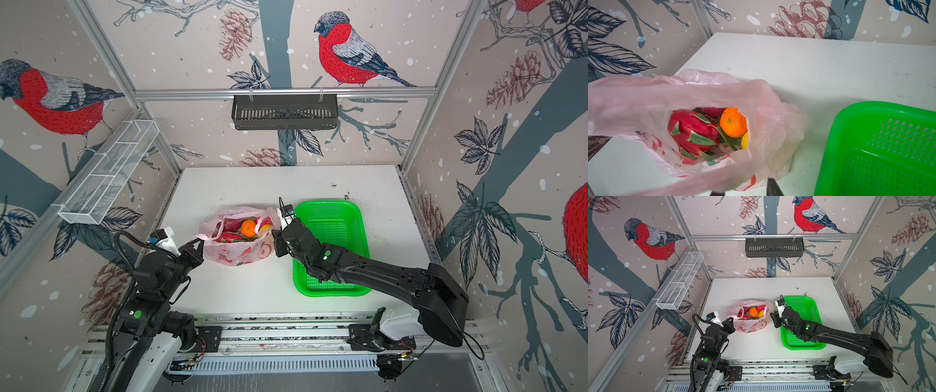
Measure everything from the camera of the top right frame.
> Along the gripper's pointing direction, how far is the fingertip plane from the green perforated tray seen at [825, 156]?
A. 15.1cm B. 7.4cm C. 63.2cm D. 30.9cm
B
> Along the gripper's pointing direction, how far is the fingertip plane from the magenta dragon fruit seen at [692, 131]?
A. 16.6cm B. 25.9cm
A
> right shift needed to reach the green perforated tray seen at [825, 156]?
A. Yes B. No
A
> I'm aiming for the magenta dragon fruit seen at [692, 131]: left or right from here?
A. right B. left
B
